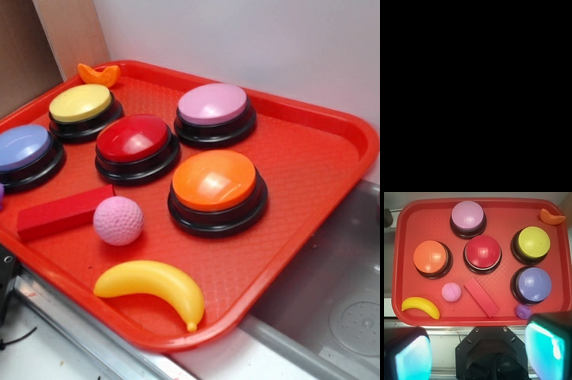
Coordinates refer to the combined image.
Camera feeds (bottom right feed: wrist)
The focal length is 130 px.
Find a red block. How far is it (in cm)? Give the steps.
Location: (481, 297)
Endpoints: (468, 280), (494, 314)
Apparent size = √((494 − 468)² + (314 − 280)²) = 43 px
Real size ≈ 9.3 cm
Depth = focal length × real size / apparent size = 130 × 9.3 / 43 = 28.1 cm
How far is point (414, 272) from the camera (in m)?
0.300
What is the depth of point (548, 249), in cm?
26.9
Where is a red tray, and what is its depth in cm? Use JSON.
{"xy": [404, 239], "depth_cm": 30.5}
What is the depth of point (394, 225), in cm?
31.4
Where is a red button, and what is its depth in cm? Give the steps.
Location: (482, 253)
Endpoints: (463, 253), (501, 253)
Apparent size = 501 − 463 = 38 px
Real size ≈ 8.0 cm
Depth = focal length × real size / apparent size = 130 × 8.0 / 38 = 27.4 cm
